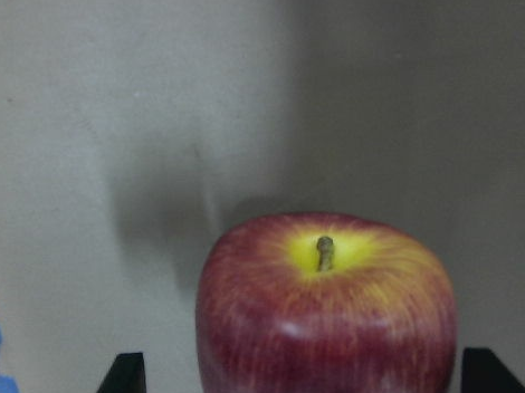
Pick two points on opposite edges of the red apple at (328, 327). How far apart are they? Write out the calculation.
True size: about 6.7 cm
Edge pixels: (197, 327), (455, 327)
Apparent size = 455 - 197 = 258 px
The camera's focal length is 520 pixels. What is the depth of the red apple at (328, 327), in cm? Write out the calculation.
Depth = focal length * true size / apparent size = 520 * 6.7 / 258 = 13.5 cm
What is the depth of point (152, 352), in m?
0.20
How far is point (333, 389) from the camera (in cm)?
12.0
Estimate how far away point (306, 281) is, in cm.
13.3
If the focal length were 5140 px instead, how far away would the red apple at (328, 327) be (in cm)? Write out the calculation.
Depth = focal length * true size / apparent size = 5140 * 6.7 / 258 = 133.5 cm
